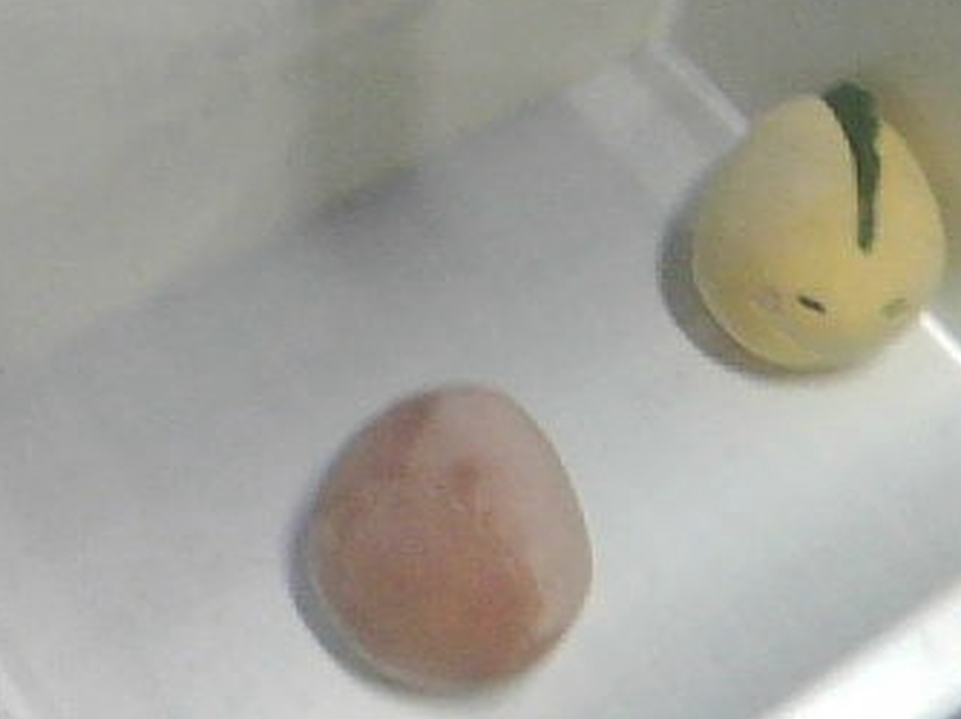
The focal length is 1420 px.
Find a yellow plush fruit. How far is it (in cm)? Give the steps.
Position in the image: (821, 237)
Edges: (710, 305), (918, 166)
Span in pixels = √((918 - 710)² + (305 - 166)²) = 250 px
Real span ≈ 8.0 cm
Distance = focal length × real span / span in pixels = 1420 × 8.0 / 250 = 45.4 cm
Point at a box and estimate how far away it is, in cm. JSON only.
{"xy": [4, 266], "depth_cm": 42.9}
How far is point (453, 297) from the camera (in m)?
0.489
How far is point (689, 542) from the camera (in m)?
0.457
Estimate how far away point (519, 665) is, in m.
0.412
